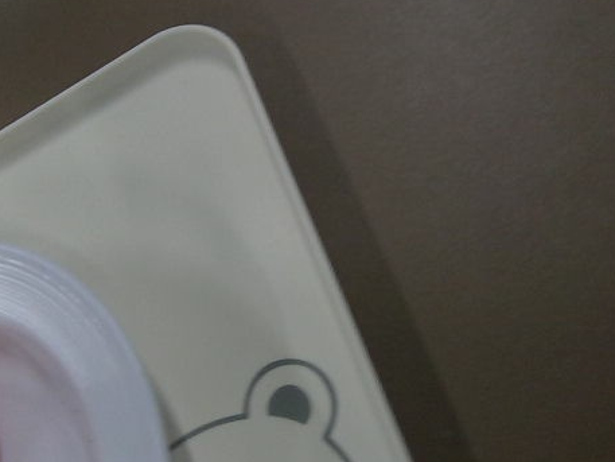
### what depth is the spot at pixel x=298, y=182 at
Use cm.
Around 25.2 centimetres.

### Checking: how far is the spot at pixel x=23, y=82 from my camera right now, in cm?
That's 31.2 centimetres.

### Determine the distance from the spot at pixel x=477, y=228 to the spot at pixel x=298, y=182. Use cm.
Estimated: 7.2 centimetres.

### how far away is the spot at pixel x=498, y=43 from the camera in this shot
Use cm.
Approximately 24.1 centimetres.

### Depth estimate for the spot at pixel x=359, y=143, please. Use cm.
I'd estimate 24.8 centimetres.

